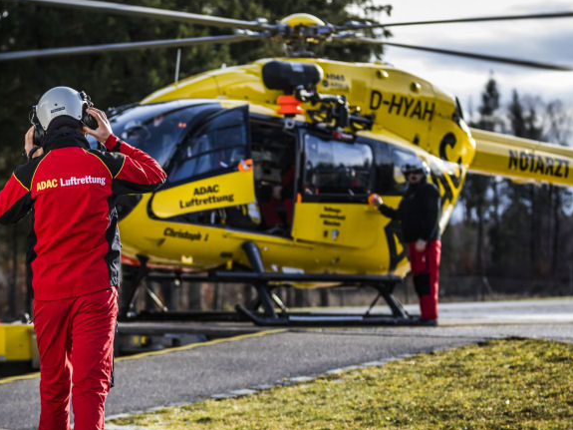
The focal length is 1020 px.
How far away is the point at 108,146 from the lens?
6.06 meters

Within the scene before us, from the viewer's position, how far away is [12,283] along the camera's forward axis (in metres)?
33.5

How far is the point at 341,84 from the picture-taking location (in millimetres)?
15826

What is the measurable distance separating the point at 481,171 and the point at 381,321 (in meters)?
4.36

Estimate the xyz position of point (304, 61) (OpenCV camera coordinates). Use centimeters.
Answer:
(27, -229, 1521)

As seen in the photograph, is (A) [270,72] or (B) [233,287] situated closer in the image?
(A) [270,72]

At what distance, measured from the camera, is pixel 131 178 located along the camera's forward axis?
584 cm

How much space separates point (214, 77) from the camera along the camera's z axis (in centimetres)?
1553

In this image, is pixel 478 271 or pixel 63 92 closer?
pixel 63 92

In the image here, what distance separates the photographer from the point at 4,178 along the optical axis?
3197 cm

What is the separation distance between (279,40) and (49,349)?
10.3m

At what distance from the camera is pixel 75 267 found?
18.3 feet

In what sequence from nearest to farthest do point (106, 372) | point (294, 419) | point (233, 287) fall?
point (106, 372) → point (294, 419) → point (233, 287)

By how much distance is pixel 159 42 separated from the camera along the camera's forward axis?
14572mm

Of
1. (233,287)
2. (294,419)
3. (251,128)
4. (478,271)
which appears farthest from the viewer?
(478,271)

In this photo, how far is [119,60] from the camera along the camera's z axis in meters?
30.7

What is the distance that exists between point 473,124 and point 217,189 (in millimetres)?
67871

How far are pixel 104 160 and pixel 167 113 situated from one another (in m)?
8.46

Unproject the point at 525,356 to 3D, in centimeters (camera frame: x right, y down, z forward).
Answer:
(265, 157, 1125)

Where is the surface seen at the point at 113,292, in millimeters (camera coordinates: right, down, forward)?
(-969, 434, 5673)

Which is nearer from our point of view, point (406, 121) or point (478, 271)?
point (406, 121)

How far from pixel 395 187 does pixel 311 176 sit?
1597 mm

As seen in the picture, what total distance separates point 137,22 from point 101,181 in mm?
26292
